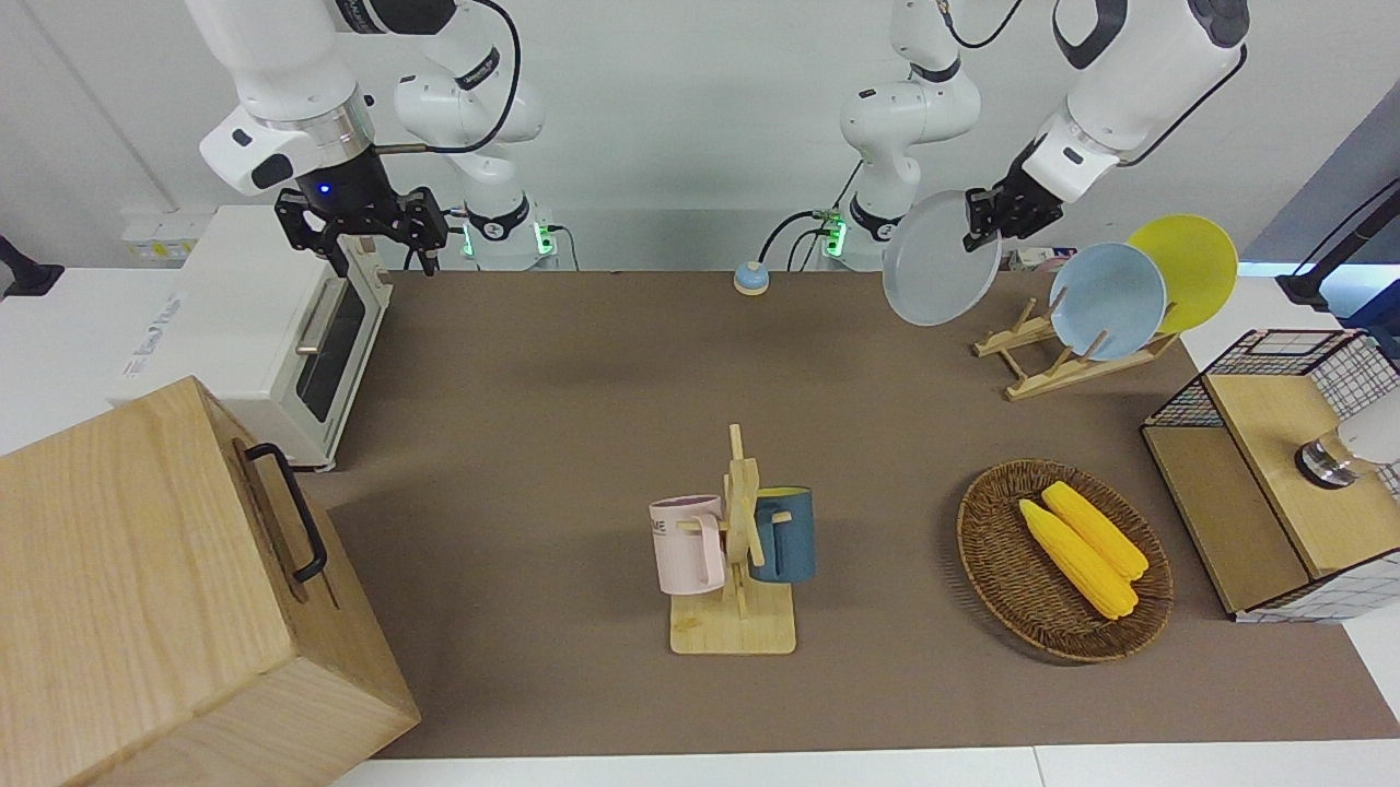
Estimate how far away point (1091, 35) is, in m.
0.637
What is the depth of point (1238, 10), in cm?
57.0
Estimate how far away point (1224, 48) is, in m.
0.574
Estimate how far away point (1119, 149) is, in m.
0.671
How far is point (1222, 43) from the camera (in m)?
0.569
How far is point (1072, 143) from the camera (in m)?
0.677
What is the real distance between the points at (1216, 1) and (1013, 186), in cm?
23.4
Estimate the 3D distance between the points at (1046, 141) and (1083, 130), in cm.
3.4
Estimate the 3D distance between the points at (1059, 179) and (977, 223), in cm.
15.2
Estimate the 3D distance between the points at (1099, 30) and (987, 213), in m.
0.241
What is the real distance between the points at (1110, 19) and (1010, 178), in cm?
18.0
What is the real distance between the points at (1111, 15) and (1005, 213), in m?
0.226
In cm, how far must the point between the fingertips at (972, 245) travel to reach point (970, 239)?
2.6
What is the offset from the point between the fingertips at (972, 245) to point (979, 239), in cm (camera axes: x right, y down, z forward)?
-0.4, 0.0, -3.1
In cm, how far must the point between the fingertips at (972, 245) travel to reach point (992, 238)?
3.4
